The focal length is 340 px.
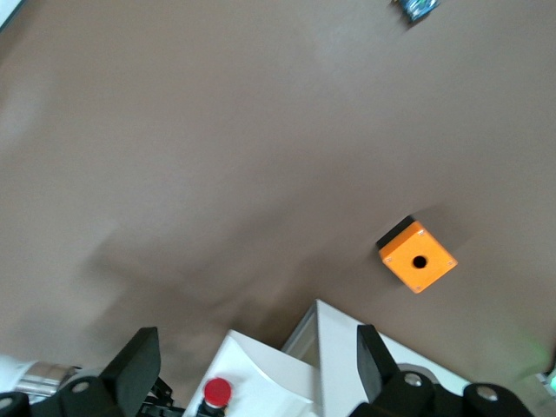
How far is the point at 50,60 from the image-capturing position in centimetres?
49.8

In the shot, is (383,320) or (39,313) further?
(39,313)

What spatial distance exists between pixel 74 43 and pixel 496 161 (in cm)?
63.9

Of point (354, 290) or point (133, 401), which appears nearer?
point (133, 401)

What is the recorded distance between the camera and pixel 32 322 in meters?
0.662

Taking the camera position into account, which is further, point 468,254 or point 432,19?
point 468,254

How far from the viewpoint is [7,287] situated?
2.101 feet

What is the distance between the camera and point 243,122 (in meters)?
0.500

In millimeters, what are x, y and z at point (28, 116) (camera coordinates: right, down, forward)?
(-400, -148, 528)

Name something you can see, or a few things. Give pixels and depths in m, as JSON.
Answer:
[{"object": "button", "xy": [215, 391], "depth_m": 0.436}]

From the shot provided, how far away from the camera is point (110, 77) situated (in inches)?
19.57

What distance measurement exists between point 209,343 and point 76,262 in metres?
0.287

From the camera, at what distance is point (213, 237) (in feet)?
1.854

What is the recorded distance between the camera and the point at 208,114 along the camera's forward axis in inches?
19.73

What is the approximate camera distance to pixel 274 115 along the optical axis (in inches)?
19.40

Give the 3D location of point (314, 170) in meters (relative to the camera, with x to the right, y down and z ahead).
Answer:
(0.052, -0.060, 0.513)

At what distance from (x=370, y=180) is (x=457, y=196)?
0.133 meters

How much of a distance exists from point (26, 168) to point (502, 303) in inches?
32.50
